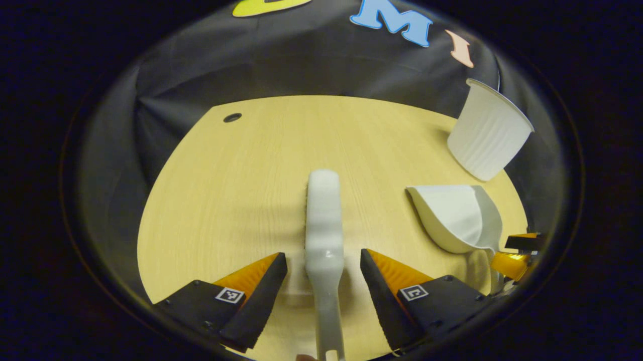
I want the one farther from the camera, the surface at 238,171 or the surface at 332,292. Answer in a sentence.
Answer: The surface at 238,171 sits farther back.
Distance of the surface at 279,243 from the lens? Answer in a sentence.
Answer: I'd say 19 cm.
What's the distance from my viewpoint to the wooden desktop at 241,200? Tell me briefly.
Answer: Somewhere near 22 cm.
